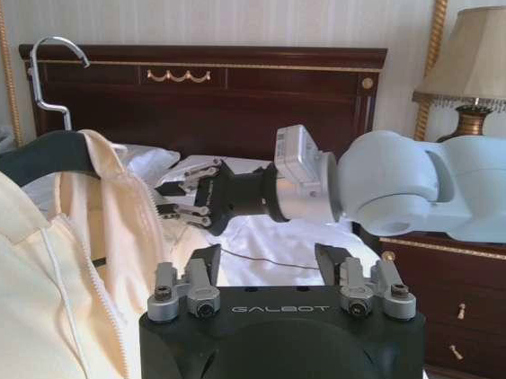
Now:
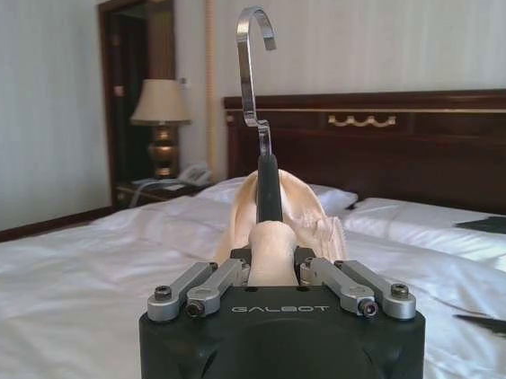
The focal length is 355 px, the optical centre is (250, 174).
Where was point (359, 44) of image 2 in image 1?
out of view
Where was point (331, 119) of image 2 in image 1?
[149, 74]
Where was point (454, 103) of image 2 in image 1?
[262, 59]
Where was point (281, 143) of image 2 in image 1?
[97, 100]
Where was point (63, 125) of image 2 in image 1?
out of view
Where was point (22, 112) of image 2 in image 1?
out of view
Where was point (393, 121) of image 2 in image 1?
[209, 76]
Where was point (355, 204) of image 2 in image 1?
[178, 162]
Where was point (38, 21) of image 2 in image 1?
out of view
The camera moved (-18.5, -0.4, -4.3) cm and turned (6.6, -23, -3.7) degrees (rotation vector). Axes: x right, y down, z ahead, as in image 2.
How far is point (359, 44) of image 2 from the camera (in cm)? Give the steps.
In image 1: out of view, so can't triangulate
Depth ≈ 186.1 cm
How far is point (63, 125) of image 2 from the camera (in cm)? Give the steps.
In image 1: out of view, so can't triangulate
Depth ≈ 333.8 cm
